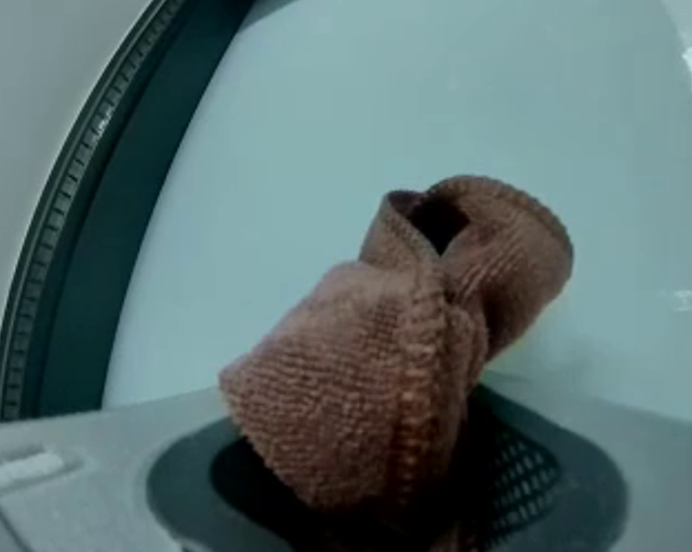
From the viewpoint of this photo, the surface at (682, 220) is 3in away.
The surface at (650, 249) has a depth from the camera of 3in.
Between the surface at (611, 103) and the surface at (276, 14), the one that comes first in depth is the surface at (611, 103).
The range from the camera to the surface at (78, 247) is 10in.
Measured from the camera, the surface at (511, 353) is 4in away.
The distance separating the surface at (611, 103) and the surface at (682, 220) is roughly 2in.
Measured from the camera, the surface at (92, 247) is 11in away.
